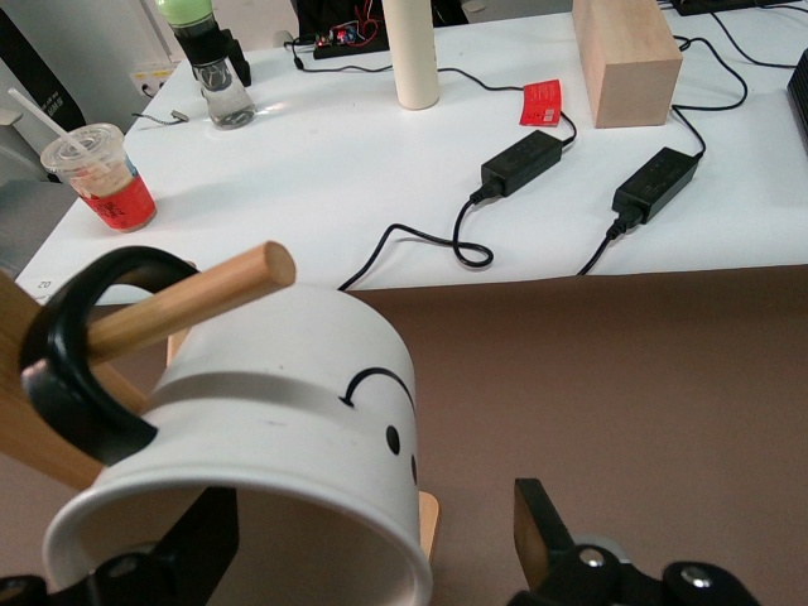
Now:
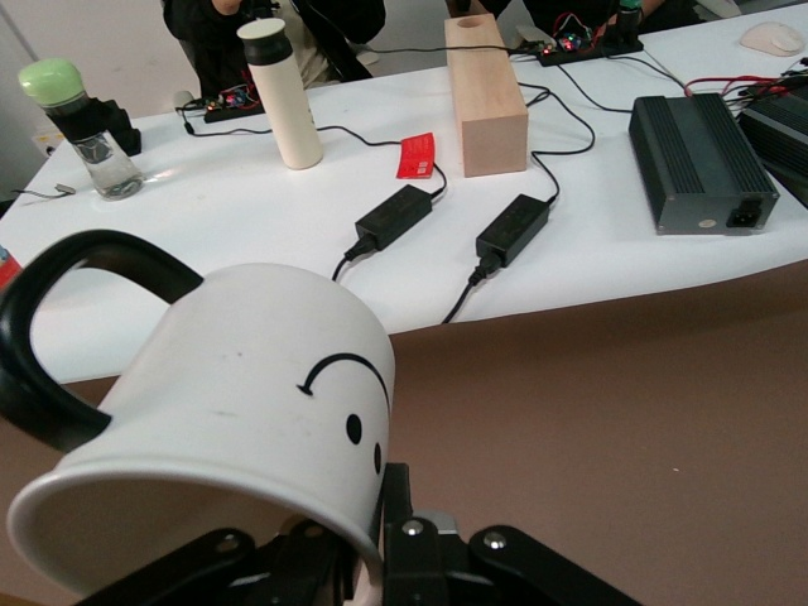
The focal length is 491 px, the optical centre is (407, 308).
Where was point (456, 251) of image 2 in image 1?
[589, 203]
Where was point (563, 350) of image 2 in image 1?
[717, 314]
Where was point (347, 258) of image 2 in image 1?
[473, 200]
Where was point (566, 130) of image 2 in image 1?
[711, 85]
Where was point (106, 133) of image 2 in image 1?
[227, 59]
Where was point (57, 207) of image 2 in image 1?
[172, 133]
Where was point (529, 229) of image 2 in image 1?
[675, 184]
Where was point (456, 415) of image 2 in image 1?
[597, 369]
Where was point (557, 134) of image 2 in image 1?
[700, 88]
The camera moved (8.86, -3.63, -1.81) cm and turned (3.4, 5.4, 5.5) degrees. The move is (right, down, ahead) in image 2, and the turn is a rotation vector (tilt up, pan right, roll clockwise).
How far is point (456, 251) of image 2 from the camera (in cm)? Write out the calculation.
Match in image 1: (589, 203)
Lens distortion: small
With the camera's turn undone = (589, 203) rotated by (-3.4, -5.4, -5.5) degrees = (527, 222)
Parallax in x = 527 - 456 = 71 px
Pixels from centre = 527 - 407 = 120 px
Depth = (focal length · move right - pixels from centre · move ahead) / parallax = (491 · 8.86 - 120 · (-1.81)) / 71 = (4350.26 - (-217.2)) / 71 = 4567.46 / 71 = 64.3 cm
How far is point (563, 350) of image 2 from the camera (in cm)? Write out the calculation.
Match in image 1: (717, 314)
Lens distortion: small
With the camera's turn undone = (717, 314) rotated by (-3.4, -5.4, -5.5) degrees = (657, 316)
Parallax in x = 657 - 563 = 94 px
Pixels from centre = 657 - 407 = 250 px
Depth = (focal length · move right - pixels from centre · move ahead) / parallax = (491 · 8.86 - 250 · (-1.81)) / 94 = (4350.26 - (-452.5)) / 94 = 4802.76 / 94 = 51.1 cm
